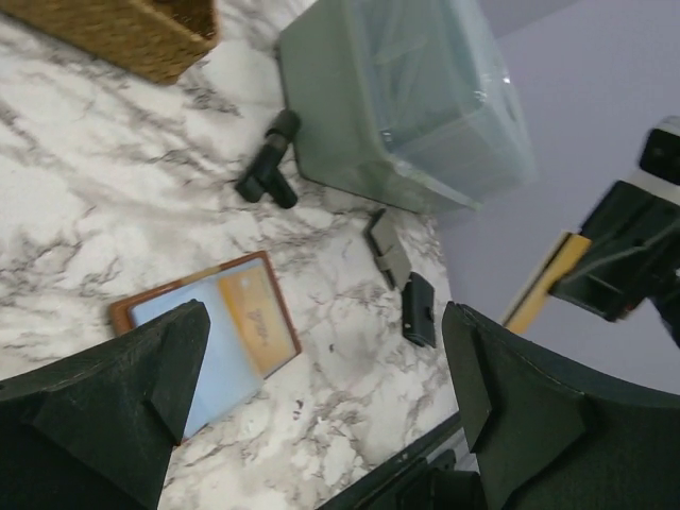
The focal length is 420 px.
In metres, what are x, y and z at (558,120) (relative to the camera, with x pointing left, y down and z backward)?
(-0.416, -0.271, -0.800)

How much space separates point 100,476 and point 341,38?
0.443 metres

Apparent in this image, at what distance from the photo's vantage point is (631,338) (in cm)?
71.0

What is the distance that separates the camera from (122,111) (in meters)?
0.301

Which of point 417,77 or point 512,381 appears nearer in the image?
point 512,381

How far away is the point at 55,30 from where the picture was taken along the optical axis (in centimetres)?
26.1

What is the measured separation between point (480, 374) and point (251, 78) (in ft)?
1.384

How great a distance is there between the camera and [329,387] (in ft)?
1.421

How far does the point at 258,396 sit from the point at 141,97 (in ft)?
0.840

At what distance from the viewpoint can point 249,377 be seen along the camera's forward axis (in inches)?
12.23

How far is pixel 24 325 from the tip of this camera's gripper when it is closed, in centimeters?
18.0

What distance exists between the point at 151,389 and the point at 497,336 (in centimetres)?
9.1

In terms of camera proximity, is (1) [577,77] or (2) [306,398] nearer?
(2) [306,398]

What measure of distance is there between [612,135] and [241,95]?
0.679 m

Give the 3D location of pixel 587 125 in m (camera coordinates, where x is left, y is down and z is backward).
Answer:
(-0.456, -0.252, -0.772)

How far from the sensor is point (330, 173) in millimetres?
469

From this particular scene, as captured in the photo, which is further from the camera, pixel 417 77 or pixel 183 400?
pixel 417 77

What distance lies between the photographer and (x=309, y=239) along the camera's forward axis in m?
0.465

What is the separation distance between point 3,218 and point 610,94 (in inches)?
35.62

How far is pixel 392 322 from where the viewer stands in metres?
0.592

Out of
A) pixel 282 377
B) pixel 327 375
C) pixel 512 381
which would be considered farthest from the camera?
pixel 327 375

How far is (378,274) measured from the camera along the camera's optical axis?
0.590 meters

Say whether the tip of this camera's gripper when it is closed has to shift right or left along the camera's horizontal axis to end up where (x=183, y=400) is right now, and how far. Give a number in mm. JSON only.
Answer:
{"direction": "left", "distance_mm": 43}

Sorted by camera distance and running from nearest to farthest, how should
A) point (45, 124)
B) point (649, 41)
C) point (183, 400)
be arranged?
point (183, 400) < point (45, 124) < point (649, 41)

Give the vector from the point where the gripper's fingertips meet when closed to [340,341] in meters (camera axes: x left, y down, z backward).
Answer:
(-0.003, 0.073, -0.321)

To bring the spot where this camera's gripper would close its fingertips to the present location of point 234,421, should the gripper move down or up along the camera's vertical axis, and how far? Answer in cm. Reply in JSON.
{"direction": "down", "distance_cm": 10.6}

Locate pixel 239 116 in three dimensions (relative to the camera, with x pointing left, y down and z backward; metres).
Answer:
(0.103, -0.142, -0.411)
